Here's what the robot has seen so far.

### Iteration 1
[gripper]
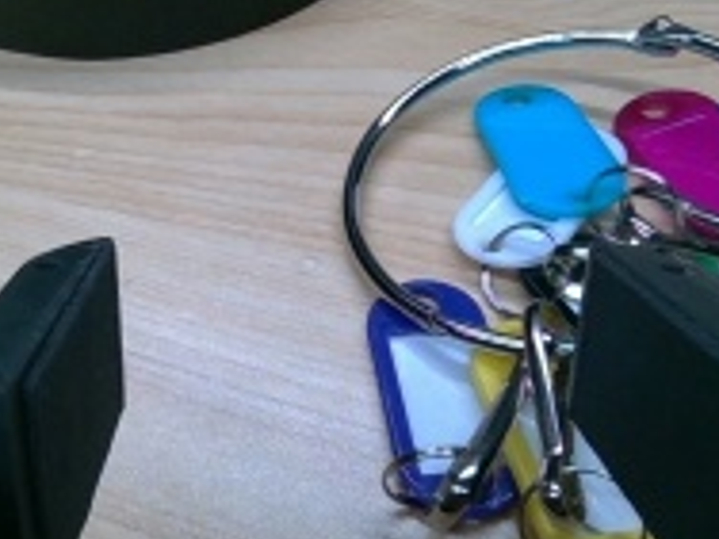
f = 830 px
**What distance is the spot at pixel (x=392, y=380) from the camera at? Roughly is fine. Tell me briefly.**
Roughly 14 cm.

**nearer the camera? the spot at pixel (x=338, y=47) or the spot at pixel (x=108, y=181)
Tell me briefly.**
Should be the spot at pixel (x=108, y=181).

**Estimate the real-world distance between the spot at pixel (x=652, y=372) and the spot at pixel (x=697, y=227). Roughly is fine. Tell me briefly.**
roughly 8 cm

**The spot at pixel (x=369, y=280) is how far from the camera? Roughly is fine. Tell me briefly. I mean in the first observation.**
16 cm or so.

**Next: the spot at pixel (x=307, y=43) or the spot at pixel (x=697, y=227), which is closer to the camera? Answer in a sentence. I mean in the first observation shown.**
That's the spot at pixel (x=697, y=227).


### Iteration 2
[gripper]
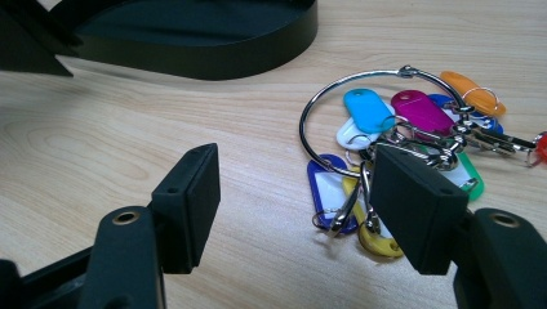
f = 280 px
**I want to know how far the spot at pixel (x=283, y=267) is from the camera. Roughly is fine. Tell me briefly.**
Maybe 12 cm.

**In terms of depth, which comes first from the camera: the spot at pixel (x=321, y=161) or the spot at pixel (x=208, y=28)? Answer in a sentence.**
The spot at pixel (x=321, y=161) is nearer.

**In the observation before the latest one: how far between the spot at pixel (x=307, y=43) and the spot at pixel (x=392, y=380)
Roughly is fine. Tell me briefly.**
Roughly 11 cm in a straight line.


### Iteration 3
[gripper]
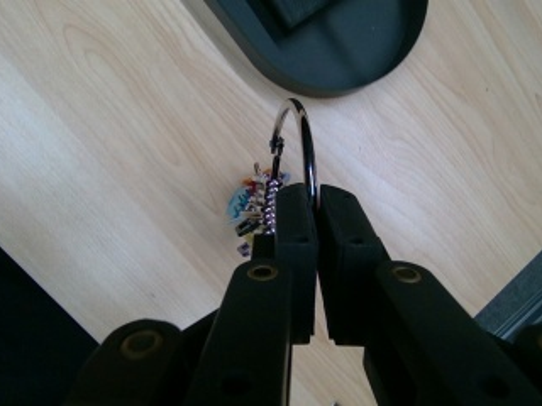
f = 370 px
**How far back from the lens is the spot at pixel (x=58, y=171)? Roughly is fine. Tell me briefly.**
27 cm or so.

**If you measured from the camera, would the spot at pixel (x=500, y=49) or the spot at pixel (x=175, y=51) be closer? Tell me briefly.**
Going with the spot at pixel (x=175, y=51).

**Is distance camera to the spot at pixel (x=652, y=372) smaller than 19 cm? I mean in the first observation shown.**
yep

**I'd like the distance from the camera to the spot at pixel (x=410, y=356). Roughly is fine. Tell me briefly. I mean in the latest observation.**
6 cm.

